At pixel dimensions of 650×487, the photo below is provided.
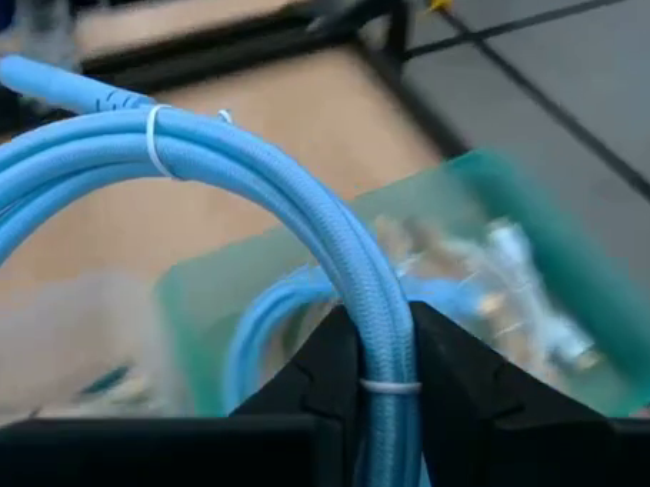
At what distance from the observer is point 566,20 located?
222.1cm

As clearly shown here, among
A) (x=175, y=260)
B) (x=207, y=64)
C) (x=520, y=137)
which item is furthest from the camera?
(x=520, y=137)

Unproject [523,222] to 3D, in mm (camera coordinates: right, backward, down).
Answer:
(144, -332, -15)

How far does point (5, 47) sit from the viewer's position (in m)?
0.430

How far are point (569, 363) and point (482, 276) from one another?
7.8 centimetres

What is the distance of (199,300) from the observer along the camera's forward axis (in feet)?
0.965

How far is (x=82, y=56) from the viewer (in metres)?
0.463

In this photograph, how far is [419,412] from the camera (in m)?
0.086

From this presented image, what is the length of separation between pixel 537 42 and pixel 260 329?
7.595ft

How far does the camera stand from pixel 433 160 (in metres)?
0.414

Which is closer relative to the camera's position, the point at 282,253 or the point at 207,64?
the point at 282,253

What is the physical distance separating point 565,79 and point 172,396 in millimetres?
2150

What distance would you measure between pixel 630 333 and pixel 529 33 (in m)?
2.282

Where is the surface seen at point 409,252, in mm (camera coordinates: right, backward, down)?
(54, -296, 6)

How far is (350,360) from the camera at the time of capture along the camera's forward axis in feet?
0.248

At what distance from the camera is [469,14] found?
7.344 ft

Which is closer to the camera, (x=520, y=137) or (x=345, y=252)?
(x=345, y=252)

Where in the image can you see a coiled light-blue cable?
[160,169]
